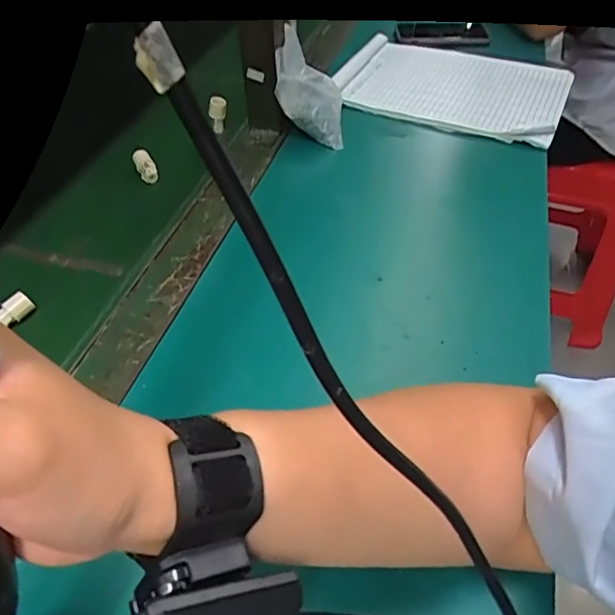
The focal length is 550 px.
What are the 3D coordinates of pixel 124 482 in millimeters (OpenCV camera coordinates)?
(-58, 55, 173)

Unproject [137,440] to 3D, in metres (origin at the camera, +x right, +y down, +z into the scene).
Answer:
(-0.058, 0.045, 0.186)

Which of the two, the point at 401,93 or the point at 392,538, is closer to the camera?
the point at 392,538

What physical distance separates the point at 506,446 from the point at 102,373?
0.960ft

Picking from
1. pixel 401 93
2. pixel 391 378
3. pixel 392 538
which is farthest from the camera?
pixel 391 378

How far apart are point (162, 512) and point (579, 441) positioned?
0.589ft

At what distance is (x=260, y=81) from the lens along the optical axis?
2.011ft

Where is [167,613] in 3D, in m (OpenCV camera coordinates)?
(-0.046, 0.100, 0.180)

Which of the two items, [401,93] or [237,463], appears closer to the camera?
[237,463]

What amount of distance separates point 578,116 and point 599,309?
49.4 centimetres

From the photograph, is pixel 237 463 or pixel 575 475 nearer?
pixel 237 463

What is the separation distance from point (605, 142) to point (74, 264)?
3.250ft

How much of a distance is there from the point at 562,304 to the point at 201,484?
126.9 cm

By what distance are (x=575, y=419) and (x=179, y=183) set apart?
47.8 centimetres

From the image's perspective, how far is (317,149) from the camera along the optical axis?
0.658 meters

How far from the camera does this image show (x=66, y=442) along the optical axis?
0.157 meters

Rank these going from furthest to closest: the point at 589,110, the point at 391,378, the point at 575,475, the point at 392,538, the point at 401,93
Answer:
the point at 391,378 > the point at 589,110 > the point at 401,93 > the point at 392,538 > the point at 575,475

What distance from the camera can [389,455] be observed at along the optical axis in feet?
0.640

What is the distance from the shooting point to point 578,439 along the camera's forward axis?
0.244 metres

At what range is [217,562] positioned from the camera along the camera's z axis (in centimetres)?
20.3

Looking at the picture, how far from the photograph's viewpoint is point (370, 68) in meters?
0.780

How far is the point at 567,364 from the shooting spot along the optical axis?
1472 mm

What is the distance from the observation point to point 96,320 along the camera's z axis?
0.469 m
